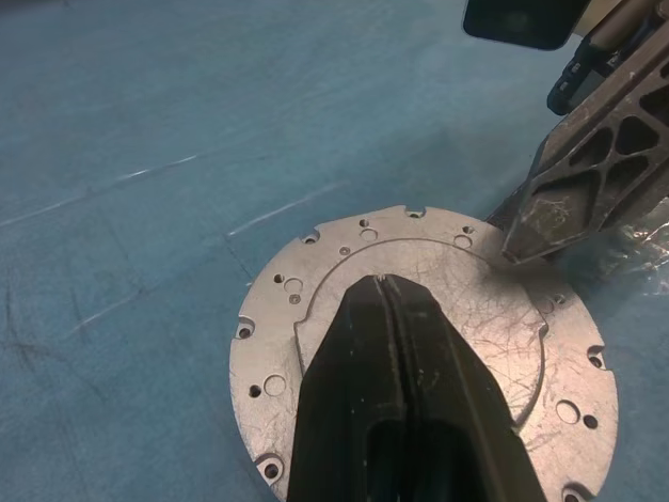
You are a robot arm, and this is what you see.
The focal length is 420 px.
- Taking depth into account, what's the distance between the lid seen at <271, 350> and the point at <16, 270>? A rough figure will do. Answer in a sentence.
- The distance from the lid seen at <271, 350> to the point at <16, 270> is 126mm.
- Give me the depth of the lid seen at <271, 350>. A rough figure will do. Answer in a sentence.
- In this image, the depth of the lid seen at <271, 350> is roughly 110mm.
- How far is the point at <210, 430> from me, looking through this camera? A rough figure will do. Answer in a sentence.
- The range from the camera to the point at <210, 430> is 127mm.
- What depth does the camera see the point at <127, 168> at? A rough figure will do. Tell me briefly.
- The point at <127, 168> sits 203mm from the camera.
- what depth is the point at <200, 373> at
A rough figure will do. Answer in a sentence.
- Along the camera's viewing axis, the point at <200, 373> is 139mm out.
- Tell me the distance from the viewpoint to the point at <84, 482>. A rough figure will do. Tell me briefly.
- The camera is separated from the point at <84, 482> by 118mm.
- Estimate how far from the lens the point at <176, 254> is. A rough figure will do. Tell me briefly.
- The point at <176, 254> lies at roughly 170mm from the camera.
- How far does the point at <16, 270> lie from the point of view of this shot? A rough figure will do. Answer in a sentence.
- The distance from the camera to the point at <16, 270> comes out to 165mm.
